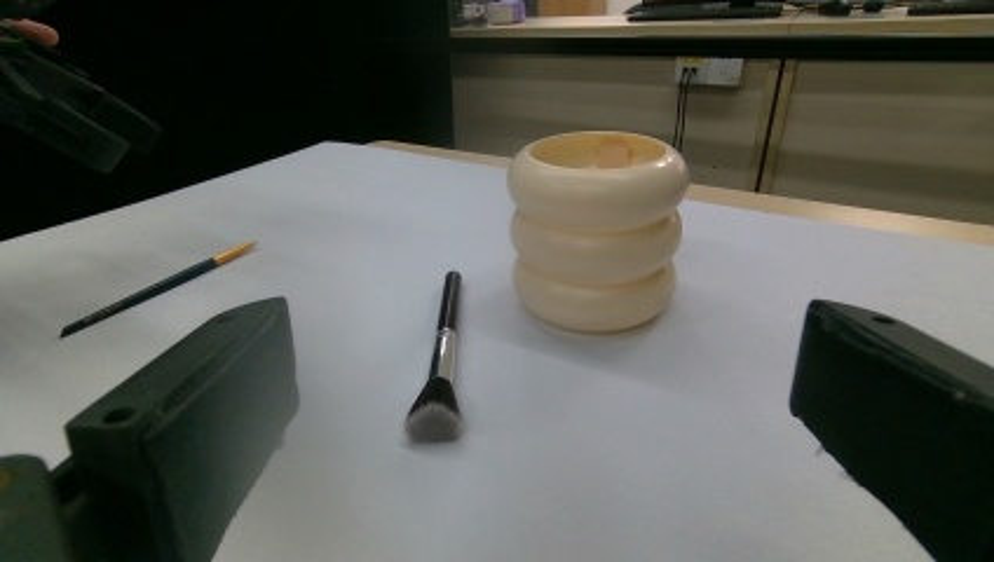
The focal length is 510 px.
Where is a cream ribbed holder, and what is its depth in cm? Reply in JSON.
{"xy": [598, 181], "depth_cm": 25.7}
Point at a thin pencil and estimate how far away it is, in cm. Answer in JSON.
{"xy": [240, 251], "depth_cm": 42.4}
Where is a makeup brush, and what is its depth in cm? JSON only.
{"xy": [432, 425], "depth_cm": 23.8}
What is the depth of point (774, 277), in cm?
35.0
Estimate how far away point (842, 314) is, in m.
0.079
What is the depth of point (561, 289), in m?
0.293
